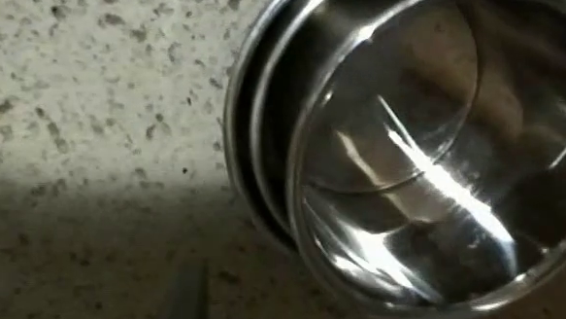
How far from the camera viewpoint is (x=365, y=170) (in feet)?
0.891

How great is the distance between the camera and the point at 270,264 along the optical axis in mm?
295

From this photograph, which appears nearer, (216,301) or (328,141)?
(328,141)

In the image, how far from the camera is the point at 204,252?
285 mm

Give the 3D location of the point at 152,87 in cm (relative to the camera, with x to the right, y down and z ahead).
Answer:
(-4.7, -2.6, 25.6)

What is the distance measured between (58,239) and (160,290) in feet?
0.151

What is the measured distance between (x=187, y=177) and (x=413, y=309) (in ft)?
0.331

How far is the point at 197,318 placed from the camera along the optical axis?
0.427 ft

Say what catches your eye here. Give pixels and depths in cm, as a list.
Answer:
- top container [463, 135]: 27.1 cm

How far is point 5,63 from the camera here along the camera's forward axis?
0.241 metres

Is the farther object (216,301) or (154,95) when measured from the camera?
(216,301)

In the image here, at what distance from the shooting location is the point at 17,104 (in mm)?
247

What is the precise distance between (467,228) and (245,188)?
0.080 meters

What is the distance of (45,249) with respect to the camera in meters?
0.268

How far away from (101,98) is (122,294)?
0.082 m

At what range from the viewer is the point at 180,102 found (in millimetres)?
260

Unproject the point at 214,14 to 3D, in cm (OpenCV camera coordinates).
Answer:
(-2.4, -5.0, 25.1)

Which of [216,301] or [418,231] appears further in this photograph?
[216,301]
